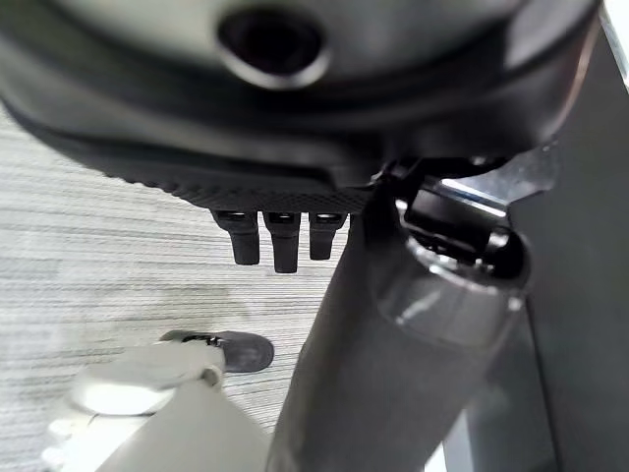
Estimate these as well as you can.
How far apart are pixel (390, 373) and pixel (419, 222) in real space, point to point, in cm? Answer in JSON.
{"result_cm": 3.8}
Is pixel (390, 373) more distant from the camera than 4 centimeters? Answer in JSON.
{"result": true}
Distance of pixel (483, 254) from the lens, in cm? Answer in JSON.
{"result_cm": 7.3}
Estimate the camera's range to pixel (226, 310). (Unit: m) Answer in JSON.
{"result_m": 0.552}
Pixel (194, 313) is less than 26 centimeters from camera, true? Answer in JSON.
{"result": false}
